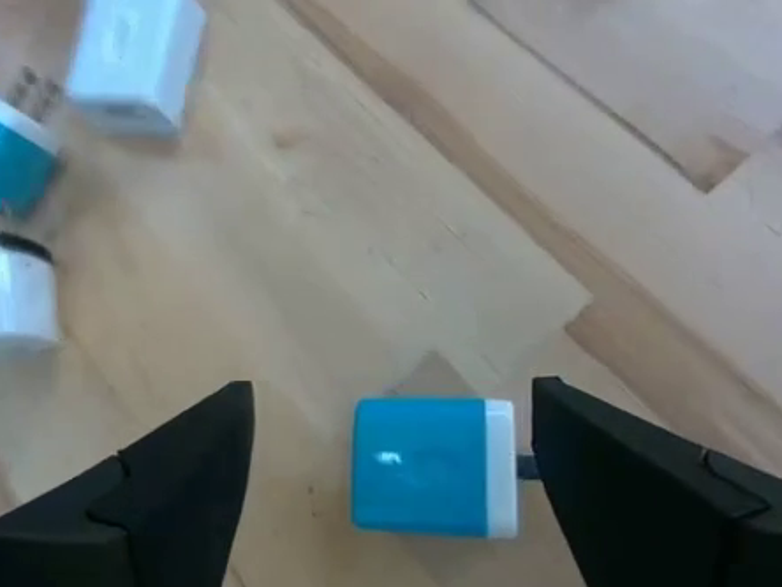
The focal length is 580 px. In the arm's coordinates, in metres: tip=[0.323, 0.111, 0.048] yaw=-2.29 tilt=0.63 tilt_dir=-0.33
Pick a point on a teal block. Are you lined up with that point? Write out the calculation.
Teal block: pixel (434, 466)
Spot straight below the gripper: (431, 419)
Error right in the image ≈ 0.001 m
Error up in the image ≈ -0.011 m
Image right, in the arm's axes = (cos(yaw), sin(yaw)) = (cos(-2.29), sin(-2.29)) = (-0.659, -0.752)
Image up, in the arm's axes = (-sin(yaw), cos(yaw)) = (0.752, -0.659)
Move = error right · image right + error up · image up = 0.001 · (-0.659, -0.752) + (-0.011) · (0.752, -0.659) = (-0.009, 0.006) m
New position = tip + move = (0.323, 0.111) + (-0.009, 0.006) = (0.314, 0.117) m
Distance to move = √((-0.009)² + 0.006²) = 0.011 m
Lined up (within 0.02 m)? 0.011 < 0.02, so yes
